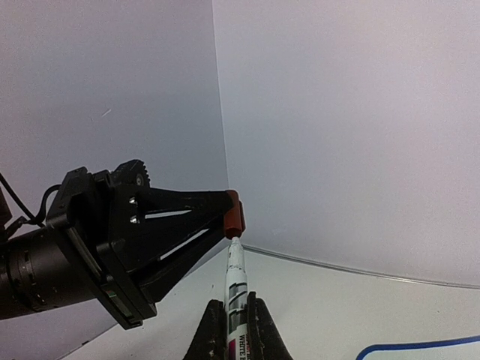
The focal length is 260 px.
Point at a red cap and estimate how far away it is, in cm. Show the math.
Position in the image: (234, 214)
Edge pixels: (224, 214), (243, 214)
Span in pixels = 243 − 224 = 19 px
Real span ≈ 1.2 cm
Distance = focal length × real span / span in pixels = 260 × 1.2 / 19 = 16.4 cm
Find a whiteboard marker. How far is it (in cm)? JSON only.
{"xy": [235, 274], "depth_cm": 10.8}
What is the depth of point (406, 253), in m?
0.545
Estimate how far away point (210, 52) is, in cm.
71.9
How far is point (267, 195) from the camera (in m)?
0.768
